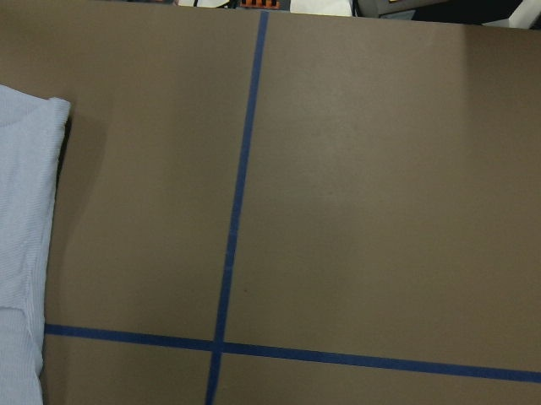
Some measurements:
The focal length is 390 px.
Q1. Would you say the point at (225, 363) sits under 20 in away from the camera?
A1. Yes

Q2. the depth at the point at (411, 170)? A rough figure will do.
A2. 17 in

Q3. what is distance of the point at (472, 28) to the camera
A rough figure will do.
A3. 19 in

